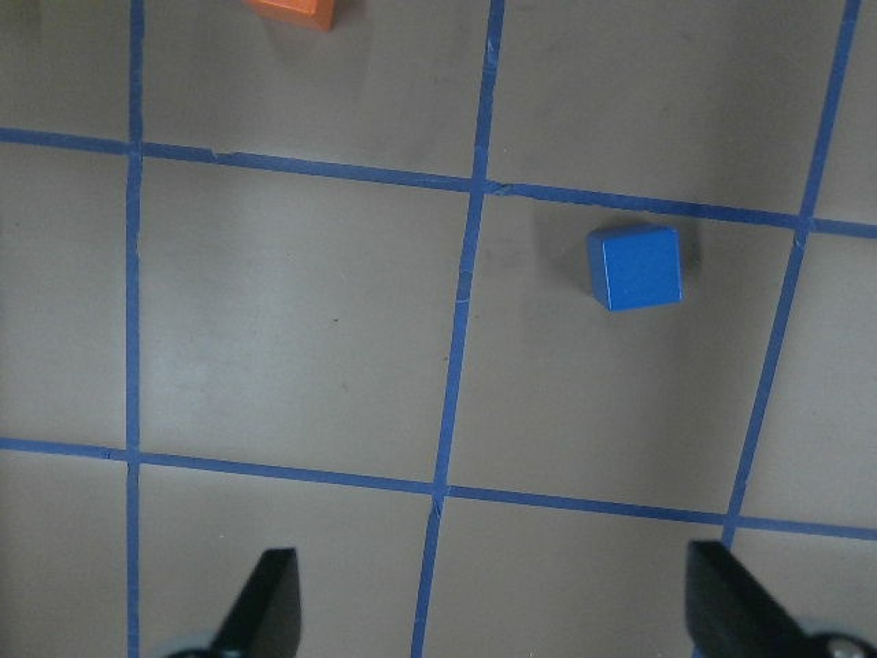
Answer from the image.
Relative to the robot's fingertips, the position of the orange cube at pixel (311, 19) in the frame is higher.
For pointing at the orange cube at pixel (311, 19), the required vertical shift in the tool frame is up.
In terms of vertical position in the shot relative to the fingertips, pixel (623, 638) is further down.
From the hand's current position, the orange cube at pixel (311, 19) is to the left.
